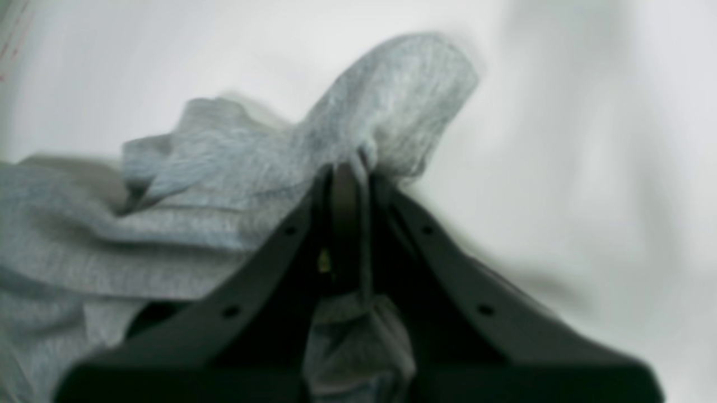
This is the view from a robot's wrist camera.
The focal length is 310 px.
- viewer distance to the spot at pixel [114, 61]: 0.253 m
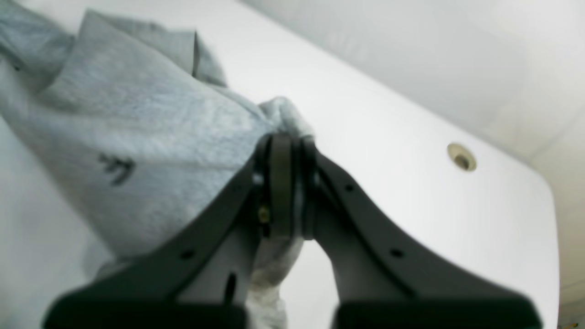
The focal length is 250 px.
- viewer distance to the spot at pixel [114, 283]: 0.050 m
